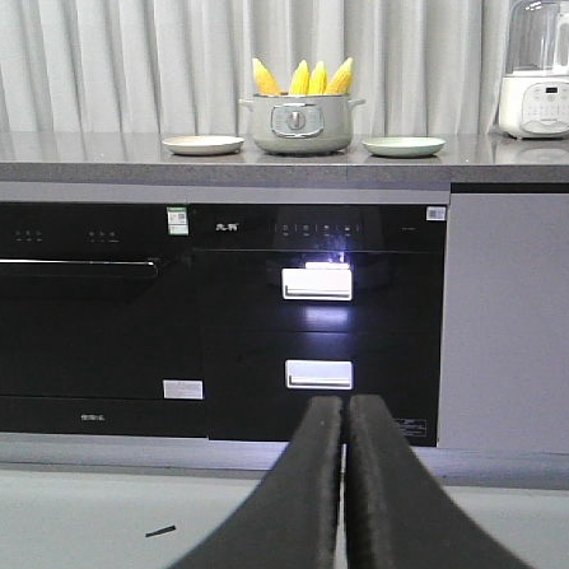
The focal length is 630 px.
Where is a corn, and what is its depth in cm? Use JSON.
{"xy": [340, 83], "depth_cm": 149.1}
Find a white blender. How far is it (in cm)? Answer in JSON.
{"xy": [541, 77], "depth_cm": 167.9}
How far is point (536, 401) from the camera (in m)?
1.530
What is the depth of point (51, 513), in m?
1.532
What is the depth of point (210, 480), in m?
1.652
